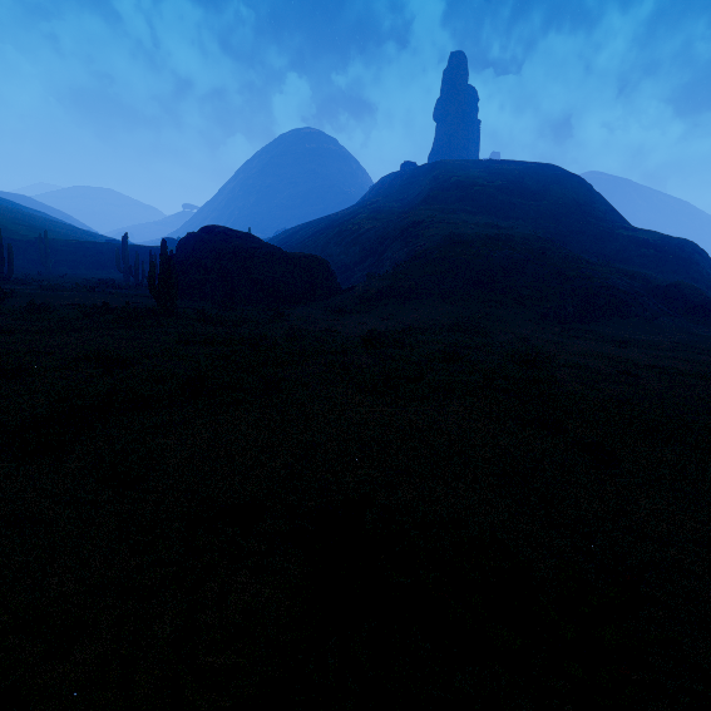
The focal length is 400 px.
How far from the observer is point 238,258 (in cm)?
2492

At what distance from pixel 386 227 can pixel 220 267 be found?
26657 mm

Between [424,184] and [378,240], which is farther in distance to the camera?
[424,184]

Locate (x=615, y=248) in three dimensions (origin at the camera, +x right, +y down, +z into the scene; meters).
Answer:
(31.83, -13.08, 47.47)

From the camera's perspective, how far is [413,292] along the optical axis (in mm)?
24980

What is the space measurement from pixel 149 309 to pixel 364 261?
102 ft

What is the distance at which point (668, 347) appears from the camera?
1726 cm

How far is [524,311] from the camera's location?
2287 cm

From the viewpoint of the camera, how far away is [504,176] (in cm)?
6307

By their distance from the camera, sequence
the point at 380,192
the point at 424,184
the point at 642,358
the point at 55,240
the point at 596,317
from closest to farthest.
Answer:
the point at 642,358 → the point at 596,317 → the point at 55,240 → the point at 424,184 → the point at 380,192

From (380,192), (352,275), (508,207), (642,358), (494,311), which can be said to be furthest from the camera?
(380,192)

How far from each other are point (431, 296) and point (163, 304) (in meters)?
15.2

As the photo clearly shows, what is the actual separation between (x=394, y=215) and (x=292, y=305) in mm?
39498

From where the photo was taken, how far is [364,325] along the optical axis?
17767mm

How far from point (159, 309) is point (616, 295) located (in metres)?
28.4

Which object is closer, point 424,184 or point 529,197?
point 529,197

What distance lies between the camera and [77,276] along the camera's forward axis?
45836 mm

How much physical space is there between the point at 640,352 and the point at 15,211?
9738 centimetres

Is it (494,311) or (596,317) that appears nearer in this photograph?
(494,311)

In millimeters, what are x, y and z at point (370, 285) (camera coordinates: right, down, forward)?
(1005, -4647, 26334)

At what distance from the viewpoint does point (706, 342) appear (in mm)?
20438

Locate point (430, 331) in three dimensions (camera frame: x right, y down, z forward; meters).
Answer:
(3.11, -0.99, 16.39)

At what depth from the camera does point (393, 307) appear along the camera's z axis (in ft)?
74.8
